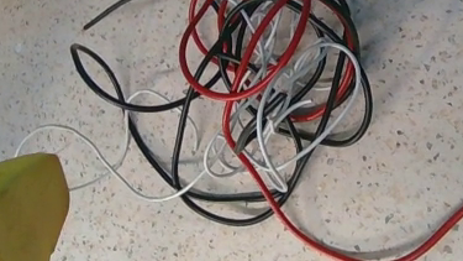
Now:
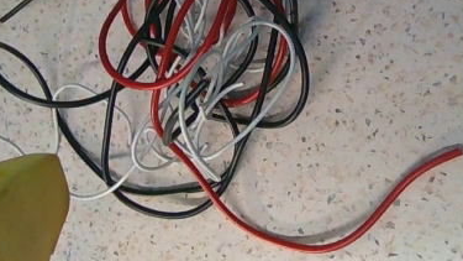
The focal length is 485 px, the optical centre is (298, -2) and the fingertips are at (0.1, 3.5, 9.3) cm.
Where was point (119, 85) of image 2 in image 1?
[194, 94]
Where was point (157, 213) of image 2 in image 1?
[218, 219]
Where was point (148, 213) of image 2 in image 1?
[210, 218]
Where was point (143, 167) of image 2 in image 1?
[213, 174]
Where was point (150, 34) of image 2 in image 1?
[222, 48]
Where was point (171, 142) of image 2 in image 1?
[240, 152]
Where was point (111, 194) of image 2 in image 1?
[178, 198]
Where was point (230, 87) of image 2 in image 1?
[297, 103]
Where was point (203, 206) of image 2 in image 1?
[263, 216]
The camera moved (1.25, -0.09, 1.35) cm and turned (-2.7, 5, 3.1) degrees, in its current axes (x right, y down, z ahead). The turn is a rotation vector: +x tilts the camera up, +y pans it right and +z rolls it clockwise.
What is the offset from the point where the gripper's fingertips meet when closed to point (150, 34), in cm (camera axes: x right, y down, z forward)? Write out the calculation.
Match in image 1: (222, 48)
Lens distortion: small
Without the rotation = (222, 48) rotated by (2.7, -5, -3.1) degrees = (181, 31)
Parallax in x = 181 − 150 = 31 px
Pixels from centre = 181 − 298 = -117 px
Depth = (focal length × move right − pixels from centre × move ahead) ÷ parallax = (485 × 1.25 − (-117) × 1.35) ÷ 31 = (606.25 − (-157.95)) ÷ 31 = 764.2 ÷ 31 = 24.7 cm
Right of the camera = (x − centre x) × depth ÷ focal length = (150 − 298) × 24.7 ÷ 485 = -7.5 cm
Down from the camera = (y − centre y) × depth ÷ focal length = (34 − (-2)) × 24.7 ÷ 485 = 1.8 cm
Offset = (right, down, depth) − fingertips = (-7.5, 1.8, 24.7) − (0.1, 3.5, 9.3) = (-7.6, -1.7, 15.4) cm
Between the fingers? no
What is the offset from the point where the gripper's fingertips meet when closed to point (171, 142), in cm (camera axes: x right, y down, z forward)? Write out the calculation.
Match in image 1: (240, 152)
Lens distortion: small
Without the rotation = (240, 152) rotated by (2.7, -5, -3.1) degrees = (205, 133)
Parallax in x = 205 − 171 = 34 px
Pixels from centre = 205 − 298 = -93 px
Depth = (focal length × move right − pixels from centre × move ahead) ÷ parallax = (485 × 1.25 − (-93) × 1.35) ÷ 34 = (606.25 − (-125.55)) ÷ 34 = 731.8 ÷ 34 = 21.5 cm
Right of the camera = (x − centre x) × depth ÷ focal length = (171 − 298) × 21.5 ÷ 485 = -5.6 cm
Down from the camera = (y − centre y) × depth ÷ focal length = (142 − (-2)) × 21.5 ÷ 485 = 6.4 cm
Offset = (right, down, depth) − fingertips = (-5.6, 6.4, 21.5) − (0.1, 3.5, 9.3) = (-5.7, 2.9, 12.2) cm
Between the fingers? no
